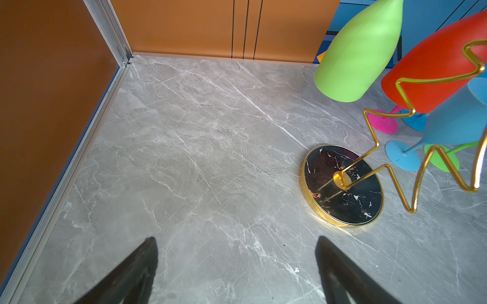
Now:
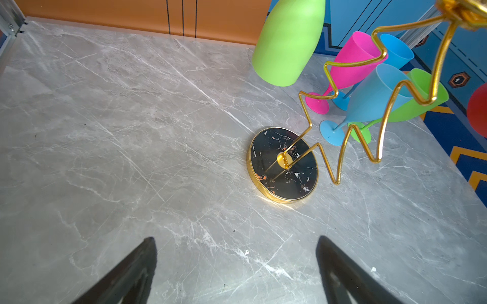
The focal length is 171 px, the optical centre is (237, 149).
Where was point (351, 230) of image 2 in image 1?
[430, 275]
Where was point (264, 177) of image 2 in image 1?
[318, 195]
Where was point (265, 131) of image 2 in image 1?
[321, 148]
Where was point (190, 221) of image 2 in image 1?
[242, 227]
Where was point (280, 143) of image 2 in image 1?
[337, 161]
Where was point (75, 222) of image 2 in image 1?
[153, 210]
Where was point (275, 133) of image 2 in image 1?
[332, 151]
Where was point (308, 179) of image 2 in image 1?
[370, 204]
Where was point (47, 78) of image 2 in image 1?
[143, 96]
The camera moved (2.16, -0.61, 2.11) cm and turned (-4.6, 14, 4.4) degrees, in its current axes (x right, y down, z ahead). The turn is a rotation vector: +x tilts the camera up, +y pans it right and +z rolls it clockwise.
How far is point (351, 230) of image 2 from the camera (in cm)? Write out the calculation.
Match in image 1: (430, 275)
Lens distortion: small, but non-square pixels can throw off triangulation
Depth ≈ 34.4 cm
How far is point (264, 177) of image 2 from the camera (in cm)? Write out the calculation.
Match in image 1: (318, 195)
Lens distortion: small
Corrected for the turn = (318, 195) rotated by (4.6, -14, -4.4) degrees = (273, 173)
Disparity in x = 273 − 264 = 9 px, too small to triangulate
Depth ≈ 32.4 cm
